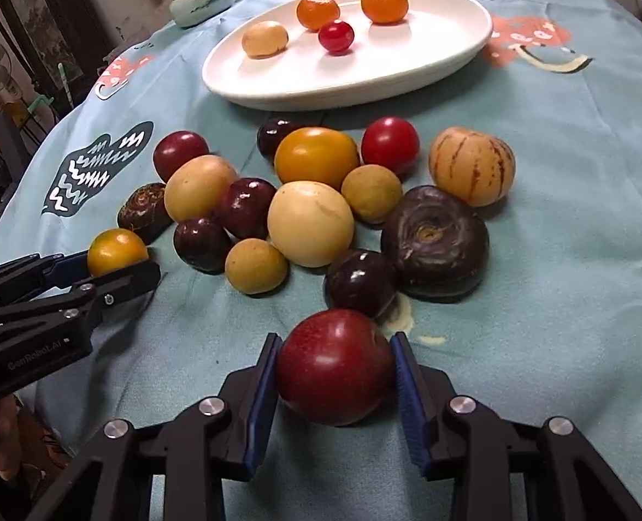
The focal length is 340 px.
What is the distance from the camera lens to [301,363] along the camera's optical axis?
9.6cm

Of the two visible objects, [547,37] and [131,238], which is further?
[547,37]

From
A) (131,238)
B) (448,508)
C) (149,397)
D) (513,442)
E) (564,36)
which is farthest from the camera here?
(564,36)

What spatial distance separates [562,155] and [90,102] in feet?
1.89

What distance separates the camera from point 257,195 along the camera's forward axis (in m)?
0.16

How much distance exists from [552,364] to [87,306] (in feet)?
0.64

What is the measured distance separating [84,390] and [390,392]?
164 millimetres

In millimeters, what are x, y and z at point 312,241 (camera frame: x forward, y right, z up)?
(136, -3, 8)

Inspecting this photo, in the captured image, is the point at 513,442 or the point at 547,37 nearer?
the point at 513,442

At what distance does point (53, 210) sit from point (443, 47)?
1.256 ft

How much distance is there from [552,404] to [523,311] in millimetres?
40

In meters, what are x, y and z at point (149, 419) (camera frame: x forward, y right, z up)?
(0.129, -0.080, -0.074)

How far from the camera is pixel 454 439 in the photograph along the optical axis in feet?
0.21

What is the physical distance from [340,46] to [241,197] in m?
0.17

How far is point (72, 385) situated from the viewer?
147 mm

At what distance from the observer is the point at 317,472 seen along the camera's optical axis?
103 millimetres

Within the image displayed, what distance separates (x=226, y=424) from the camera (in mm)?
73

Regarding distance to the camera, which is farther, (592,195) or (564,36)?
(564,36)

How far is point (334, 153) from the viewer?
0.504 ft

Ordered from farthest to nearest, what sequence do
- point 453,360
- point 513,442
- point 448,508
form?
point 453,360, point 448,508, point 513,442

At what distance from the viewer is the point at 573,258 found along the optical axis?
118 mm

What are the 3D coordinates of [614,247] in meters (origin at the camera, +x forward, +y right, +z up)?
(0.111, 0.136, 0.006)

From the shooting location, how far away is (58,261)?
0.526ft
